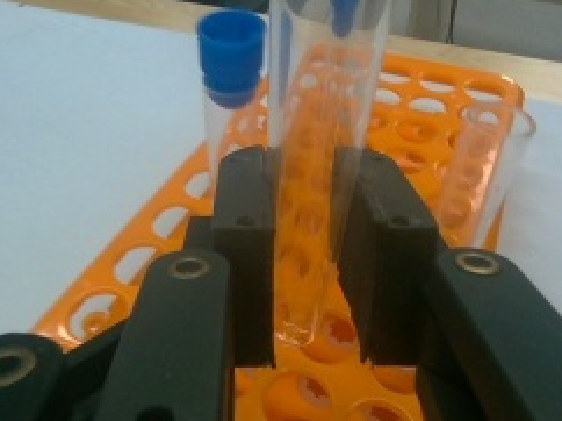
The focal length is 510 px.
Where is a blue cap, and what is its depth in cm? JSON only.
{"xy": [231, 26], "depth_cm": 11.9}
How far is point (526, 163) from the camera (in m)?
0.28
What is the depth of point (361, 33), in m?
0.06
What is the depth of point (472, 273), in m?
0.07
